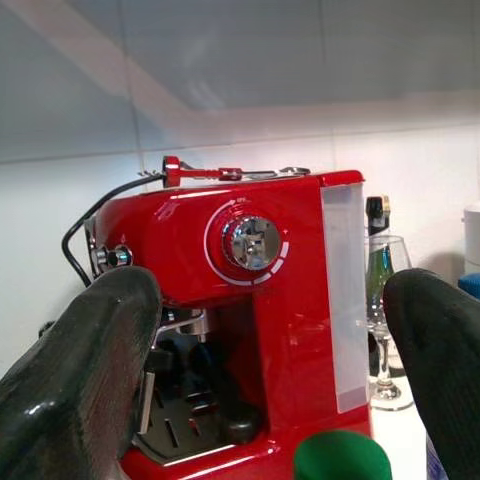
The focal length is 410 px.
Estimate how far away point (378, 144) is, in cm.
65.8
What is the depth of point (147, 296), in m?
0.088
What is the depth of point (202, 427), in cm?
40.7
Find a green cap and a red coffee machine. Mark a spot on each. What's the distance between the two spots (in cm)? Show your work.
Green cap: at (368, 462), depth ≈ 12.9 cm
Red coffee machine: at (257, 365), depth ≈ 38.1 cm
Offset in the image plane ≈ 5.3 cm
Depth offset = 38.1 - 12.9 = 25.2 cm
Straight-line distance = sqrt(offset in the image plane^2 + depth offset^2) = sqrt(5.3^2 + 25.2^2) = 25.8 cm
